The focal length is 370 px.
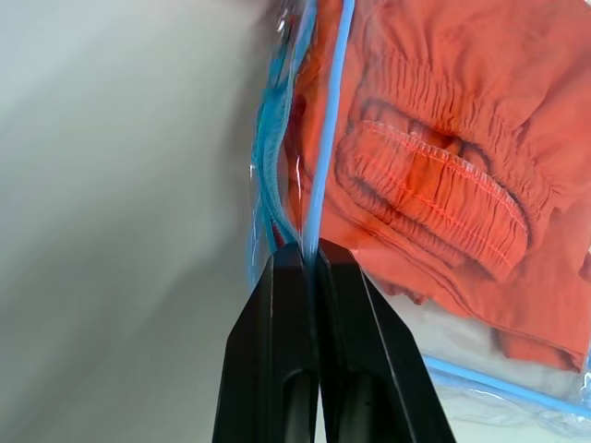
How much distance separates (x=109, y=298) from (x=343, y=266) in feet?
0.269

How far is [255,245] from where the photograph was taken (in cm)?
13.1

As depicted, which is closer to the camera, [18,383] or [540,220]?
[18,383]

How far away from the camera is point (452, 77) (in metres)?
0.132

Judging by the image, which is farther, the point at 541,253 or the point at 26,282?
the point at 541,253

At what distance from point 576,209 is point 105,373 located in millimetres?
182

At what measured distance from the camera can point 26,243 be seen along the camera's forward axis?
11.2cm

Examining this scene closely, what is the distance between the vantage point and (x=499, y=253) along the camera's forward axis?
131 millimetres

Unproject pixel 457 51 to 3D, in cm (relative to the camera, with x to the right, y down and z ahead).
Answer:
(6.2, -6.3, 13.4)

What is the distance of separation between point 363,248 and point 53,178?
0.105 meters

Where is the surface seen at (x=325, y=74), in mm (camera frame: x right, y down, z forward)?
(10, -44, 108)

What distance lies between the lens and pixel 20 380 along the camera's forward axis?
0.103m

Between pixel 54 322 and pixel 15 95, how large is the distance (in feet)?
0.246

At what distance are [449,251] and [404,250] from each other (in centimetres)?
1.6

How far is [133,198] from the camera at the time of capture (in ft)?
0.412

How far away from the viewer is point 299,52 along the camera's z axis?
0.364ft

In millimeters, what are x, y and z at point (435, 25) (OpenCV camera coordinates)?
(53, -72, 132)

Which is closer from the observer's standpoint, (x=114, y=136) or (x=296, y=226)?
(x=296, y=226)

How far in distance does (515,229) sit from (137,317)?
0.136 metres

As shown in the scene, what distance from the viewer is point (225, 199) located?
0.441 feet

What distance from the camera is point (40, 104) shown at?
12.0cm
